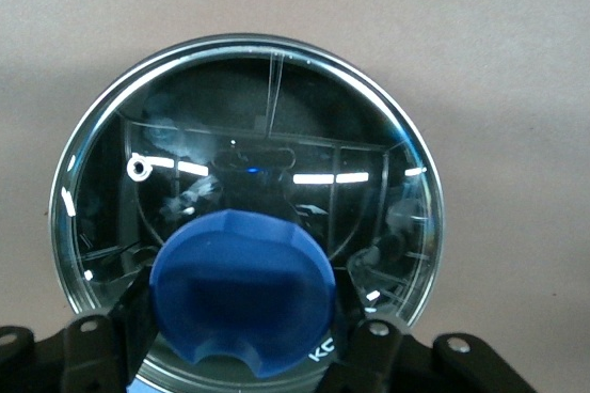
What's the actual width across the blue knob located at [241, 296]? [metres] 0.060
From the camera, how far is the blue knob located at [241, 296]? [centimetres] 13.7
